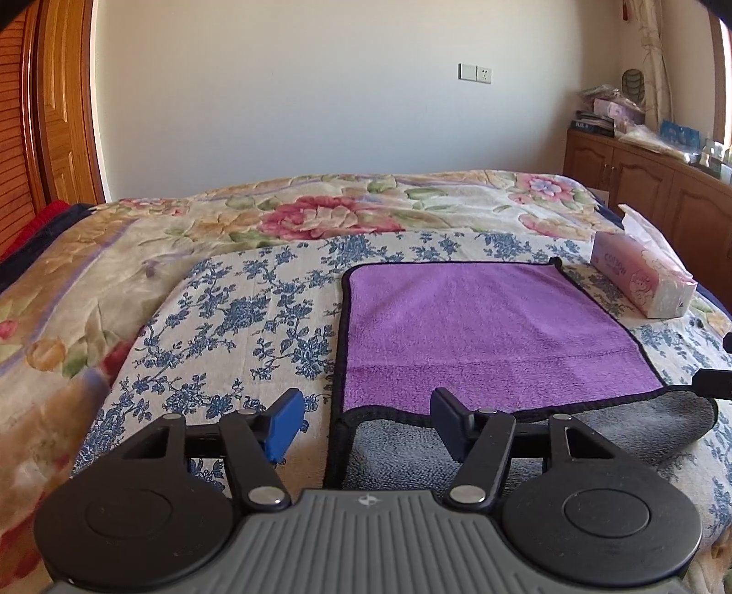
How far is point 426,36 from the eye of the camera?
44.27 inches

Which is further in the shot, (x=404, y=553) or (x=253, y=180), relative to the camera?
(x=253, y=180)

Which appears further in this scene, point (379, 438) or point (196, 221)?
point (196, 221)

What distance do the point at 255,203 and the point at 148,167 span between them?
114.8cm

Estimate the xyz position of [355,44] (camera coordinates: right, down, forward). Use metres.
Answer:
(-0.061, -1.184, 1.129)

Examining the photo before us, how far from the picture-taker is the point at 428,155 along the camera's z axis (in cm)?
145.9

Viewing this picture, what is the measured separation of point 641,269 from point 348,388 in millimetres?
361

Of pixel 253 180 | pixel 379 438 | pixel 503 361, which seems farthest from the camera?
pixel 253 180

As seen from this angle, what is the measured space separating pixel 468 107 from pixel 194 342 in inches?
62.38

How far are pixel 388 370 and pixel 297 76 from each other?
1478 millimetres

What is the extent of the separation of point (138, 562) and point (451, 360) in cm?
23.5

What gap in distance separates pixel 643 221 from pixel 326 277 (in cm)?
41.5

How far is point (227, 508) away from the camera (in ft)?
0.176

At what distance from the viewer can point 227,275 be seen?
385 mm

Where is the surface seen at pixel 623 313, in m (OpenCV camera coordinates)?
(0.291, -0.004, 0.313)

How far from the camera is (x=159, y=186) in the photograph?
4.475 ft

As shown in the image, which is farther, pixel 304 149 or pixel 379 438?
pixel 304 149

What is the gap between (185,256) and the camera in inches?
18.63

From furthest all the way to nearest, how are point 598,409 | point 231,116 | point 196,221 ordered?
point 231,116 > point 196,221 > point 598,409

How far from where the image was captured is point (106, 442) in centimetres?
17.4

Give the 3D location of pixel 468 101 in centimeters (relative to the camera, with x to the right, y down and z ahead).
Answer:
(46.2, -100.6, 131.6)

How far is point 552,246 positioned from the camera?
46.7cm

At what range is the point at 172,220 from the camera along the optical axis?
608 millimetres
